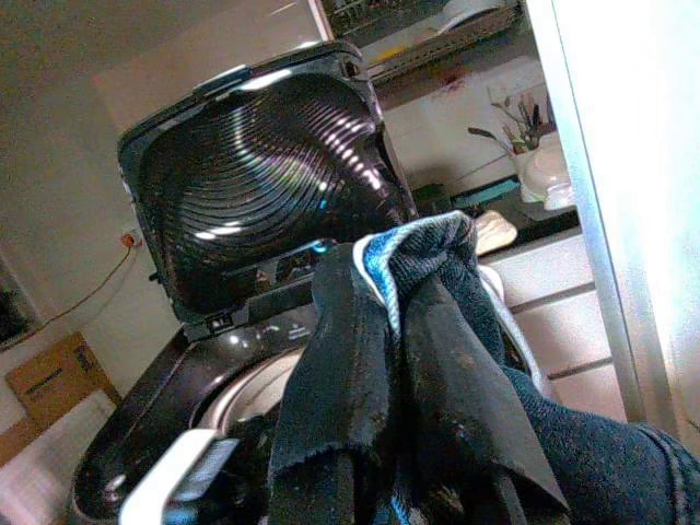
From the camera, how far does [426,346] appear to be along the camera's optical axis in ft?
0.224

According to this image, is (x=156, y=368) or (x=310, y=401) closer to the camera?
(x=310, y=401)

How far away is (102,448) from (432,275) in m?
0.607

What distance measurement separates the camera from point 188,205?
2.558 ft

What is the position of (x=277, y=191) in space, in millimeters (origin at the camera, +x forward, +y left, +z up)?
(762, 125, 112)

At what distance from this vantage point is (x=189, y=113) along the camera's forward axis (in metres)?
0.795

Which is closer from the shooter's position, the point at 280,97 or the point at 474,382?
the point at 474,382

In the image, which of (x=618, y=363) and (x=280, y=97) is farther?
(x=280, y=97)

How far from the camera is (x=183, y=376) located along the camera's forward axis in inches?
27.95

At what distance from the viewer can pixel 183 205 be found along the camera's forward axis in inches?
30.76

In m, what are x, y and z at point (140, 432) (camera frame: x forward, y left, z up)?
(0.578, 0.275, -0.230)

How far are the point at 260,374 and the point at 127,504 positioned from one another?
2.052 ft

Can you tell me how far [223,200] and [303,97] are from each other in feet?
0.739

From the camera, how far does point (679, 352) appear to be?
277 millimetres

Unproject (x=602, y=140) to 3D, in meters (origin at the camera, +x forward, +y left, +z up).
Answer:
(0.260, -0.148, 0.069)

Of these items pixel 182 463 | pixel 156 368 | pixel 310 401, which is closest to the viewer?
pixel 310 401

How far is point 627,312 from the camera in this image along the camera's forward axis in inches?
11.91

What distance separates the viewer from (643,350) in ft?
0.998

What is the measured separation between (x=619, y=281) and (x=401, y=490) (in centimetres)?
29.2

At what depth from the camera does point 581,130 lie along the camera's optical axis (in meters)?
0.268

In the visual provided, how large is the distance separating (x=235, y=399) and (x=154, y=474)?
60.5 cm

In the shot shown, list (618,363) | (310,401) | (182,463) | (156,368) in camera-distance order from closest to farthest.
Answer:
(310,401) < (182,463) < (618,363) < (156,368)

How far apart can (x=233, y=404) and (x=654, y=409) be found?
0.602 metres
